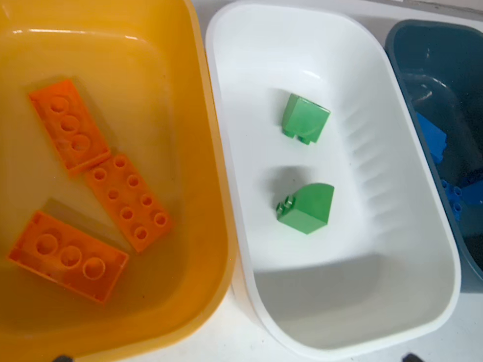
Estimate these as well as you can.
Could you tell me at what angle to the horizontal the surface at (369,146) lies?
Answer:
84°
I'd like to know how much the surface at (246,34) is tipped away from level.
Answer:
81°
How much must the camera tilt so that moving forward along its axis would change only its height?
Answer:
28°
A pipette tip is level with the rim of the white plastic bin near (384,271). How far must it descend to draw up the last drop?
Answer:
2.5 inches
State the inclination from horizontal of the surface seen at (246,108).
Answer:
0°
